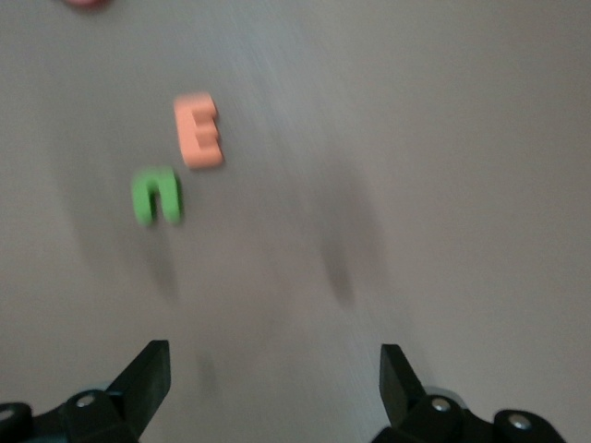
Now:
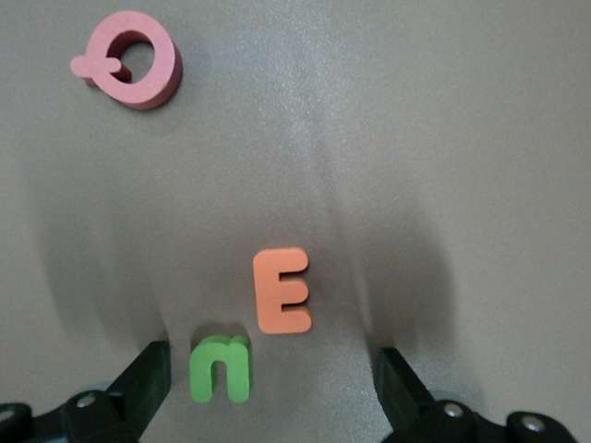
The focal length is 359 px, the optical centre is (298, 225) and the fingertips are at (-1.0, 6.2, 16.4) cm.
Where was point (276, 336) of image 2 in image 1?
[198, 171]
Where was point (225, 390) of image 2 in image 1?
[162, 215]
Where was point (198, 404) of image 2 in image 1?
[143, 228]
